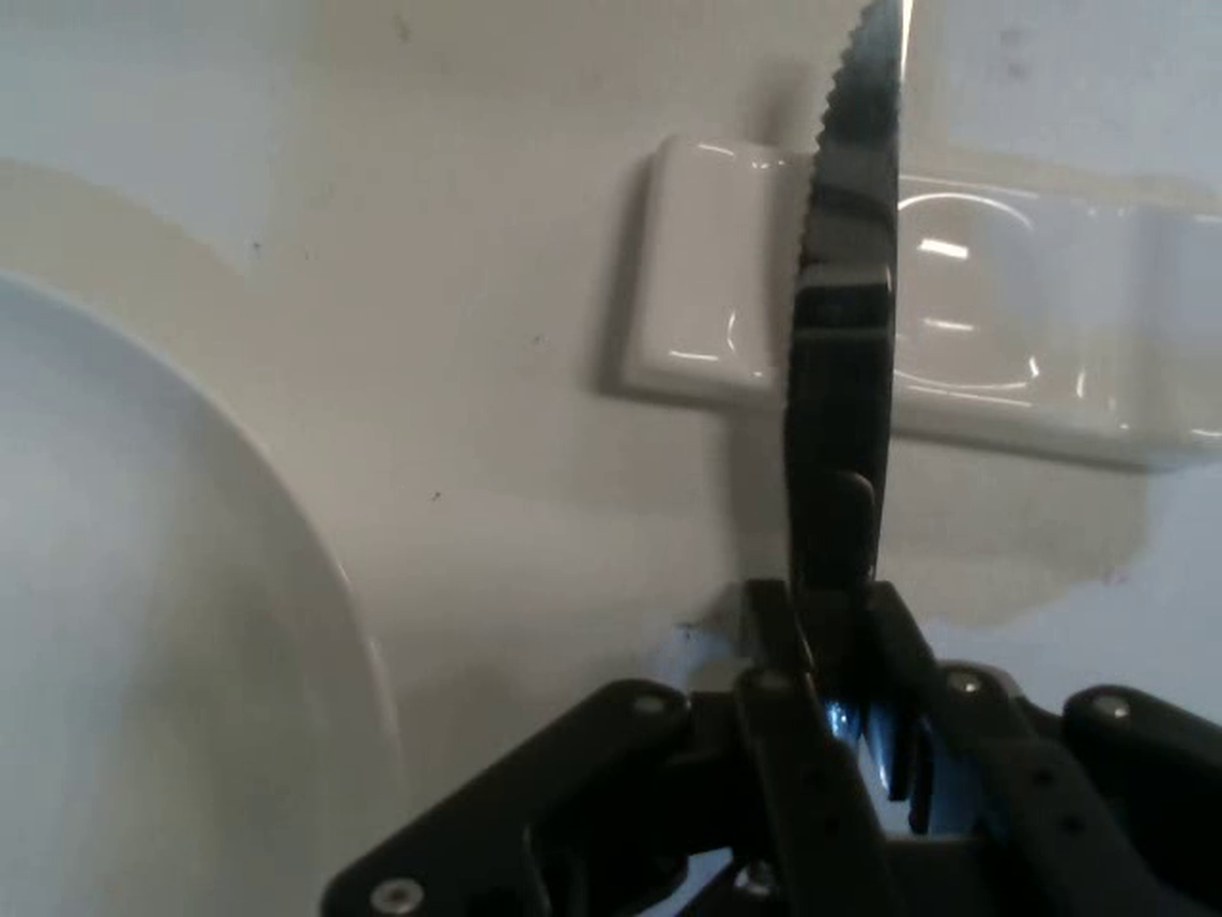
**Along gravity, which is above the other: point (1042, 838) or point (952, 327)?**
Point (1042, 838)

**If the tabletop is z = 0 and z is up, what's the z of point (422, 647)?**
0.0 cm

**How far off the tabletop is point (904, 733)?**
6.7 cm

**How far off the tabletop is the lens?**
21.0 cm

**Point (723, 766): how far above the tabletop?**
7.5 cm

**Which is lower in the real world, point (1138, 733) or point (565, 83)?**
Point (565, 83)

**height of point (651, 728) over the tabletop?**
7.8 cm

